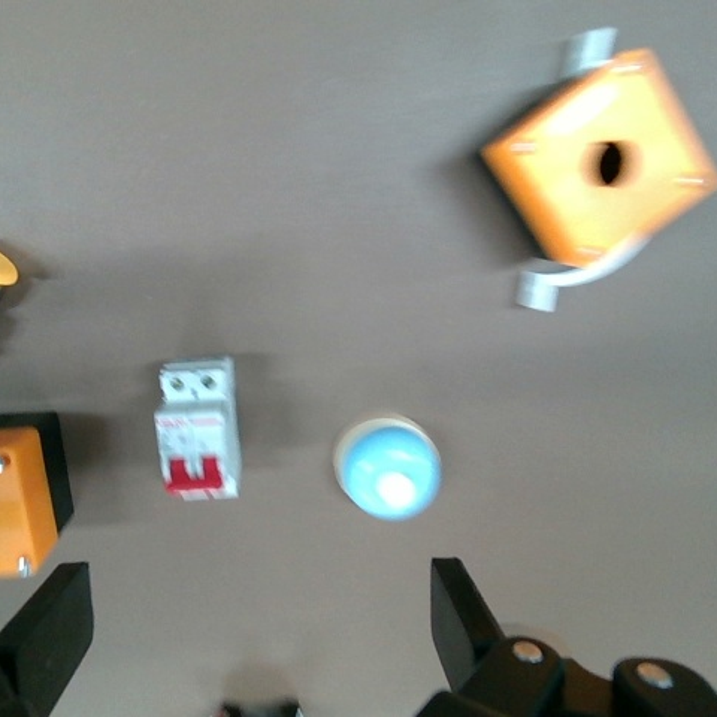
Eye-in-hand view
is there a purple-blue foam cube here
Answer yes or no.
no
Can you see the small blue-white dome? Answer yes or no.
yes
